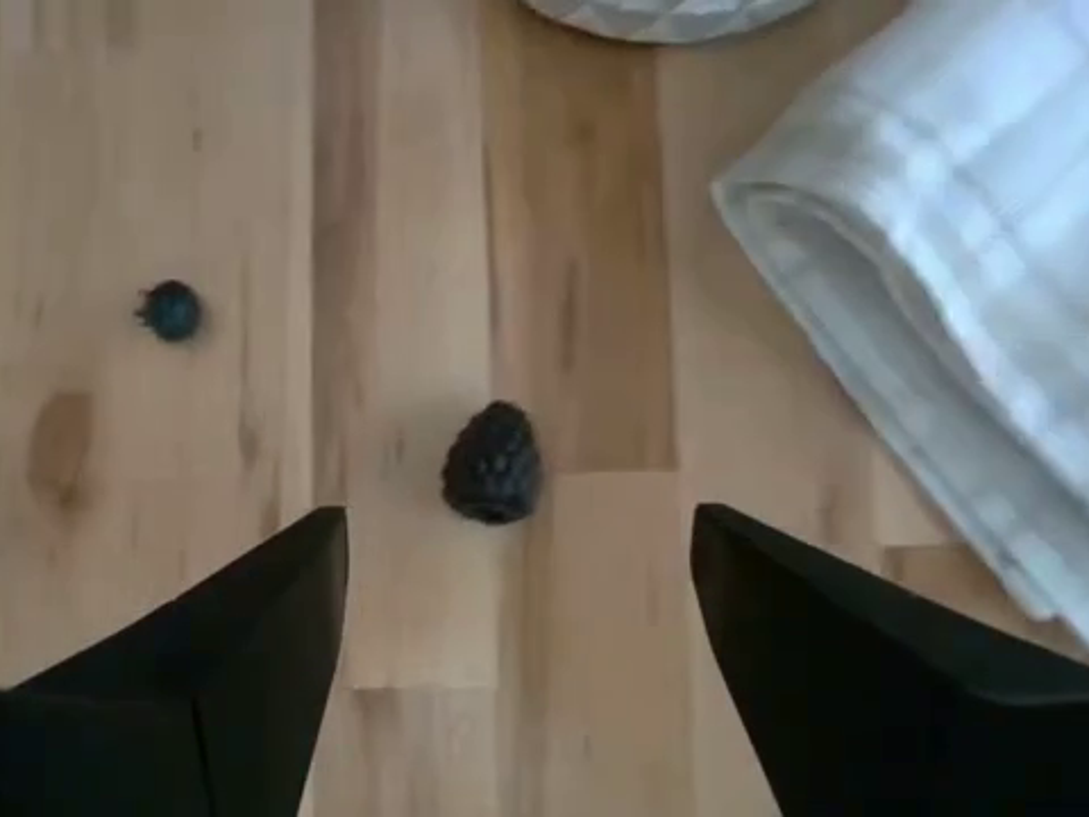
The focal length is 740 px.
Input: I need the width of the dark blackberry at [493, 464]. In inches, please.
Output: Looks like 0.9 inches.
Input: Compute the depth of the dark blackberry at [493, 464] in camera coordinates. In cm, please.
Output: The depth is 16.0 centimetres.
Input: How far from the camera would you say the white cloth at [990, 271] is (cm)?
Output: 14.8 centimetres.
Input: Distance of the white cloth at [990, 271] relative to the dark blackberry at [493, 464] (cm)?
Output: Just about 10.8 centimetres.
